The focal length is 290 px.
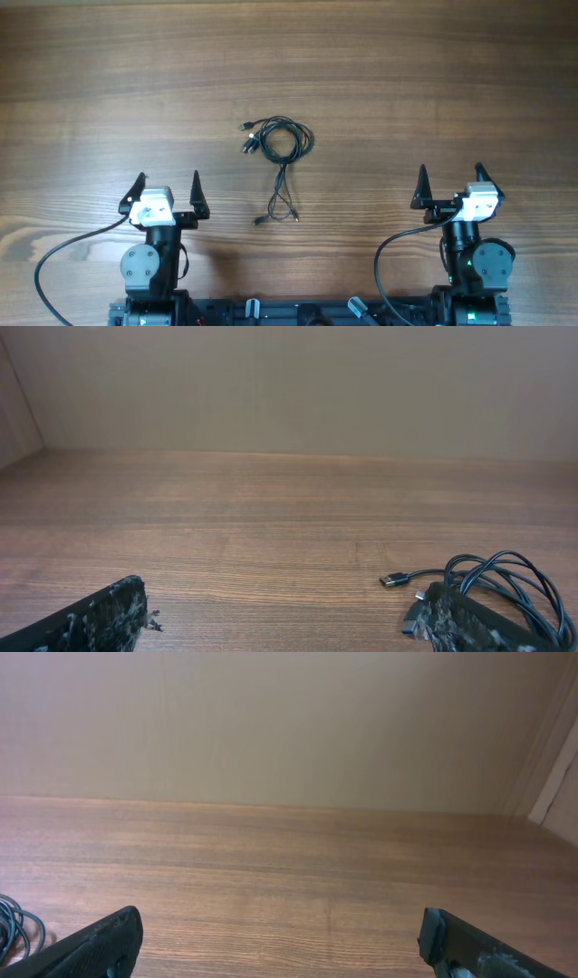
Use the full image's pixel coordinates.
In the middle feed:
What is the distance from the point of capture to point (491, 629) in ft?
0.215

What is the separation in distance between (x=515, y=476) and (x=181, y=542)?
1.986ft

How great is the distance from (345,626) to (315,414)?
0.421 meters

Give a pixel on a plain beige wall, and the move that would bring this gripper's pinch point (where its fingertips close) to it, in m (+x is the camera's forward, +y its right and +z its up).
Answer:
[288,380], offset (0.464, 0.001, 0.241)

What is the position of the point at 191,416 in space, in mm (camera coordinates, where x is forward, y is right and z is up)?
(604, -202, 150)

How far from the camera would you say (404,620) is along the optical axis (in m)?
0.283

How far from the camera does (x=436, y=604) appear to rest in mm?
89

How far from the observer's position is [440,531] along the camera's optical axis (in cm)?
40.3

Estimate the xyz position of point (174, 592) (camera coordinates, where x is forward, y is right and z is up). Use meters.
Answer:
(0.306, -0.120, -0.108)

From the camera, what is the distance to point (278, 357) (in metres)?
0.540

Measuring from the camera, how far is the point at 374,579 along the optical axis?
0.325 metres

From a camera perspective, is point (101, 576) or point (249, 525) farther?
point (249, 525)

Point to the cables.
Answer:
(501,585)

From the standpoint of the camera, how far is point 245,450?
2.088ft

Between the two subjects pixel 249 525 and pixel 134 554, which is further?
pixel 249 525

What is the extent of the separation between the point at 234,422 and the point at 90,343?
0.295 metres

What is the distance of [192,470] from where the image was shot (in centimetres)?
55.5

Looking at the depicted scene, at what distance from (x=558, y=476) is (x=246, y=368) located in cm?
63.3

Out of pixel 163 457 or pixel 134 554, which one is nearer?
pixel 134 554
